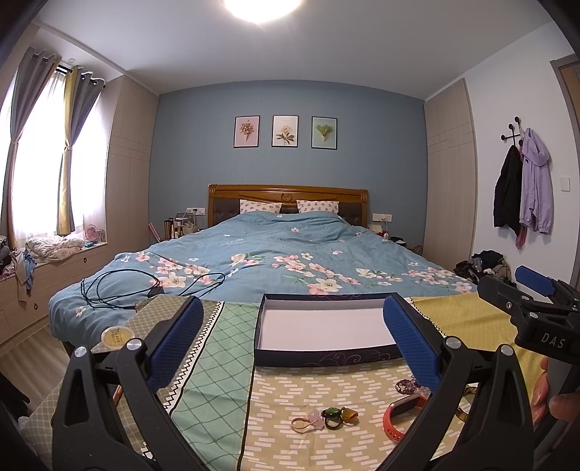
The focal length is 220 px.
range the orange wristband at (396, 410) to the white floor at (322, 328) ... 0.22 m.
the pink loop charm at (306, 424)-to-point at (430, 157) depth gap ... 2.16 m.
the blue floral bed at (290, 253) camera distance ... 1.07 m.
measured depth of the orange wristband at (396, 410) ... 0.17 m.
